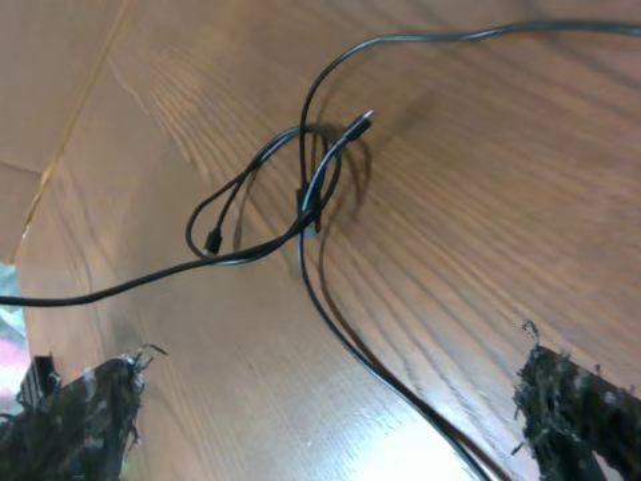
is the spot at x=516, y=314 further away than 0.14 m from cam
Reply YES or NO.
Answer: YES
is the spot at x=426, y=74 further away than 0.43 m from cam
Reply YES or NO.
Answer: NO
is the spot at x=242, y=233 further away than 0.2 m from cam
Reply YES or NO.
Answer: YES
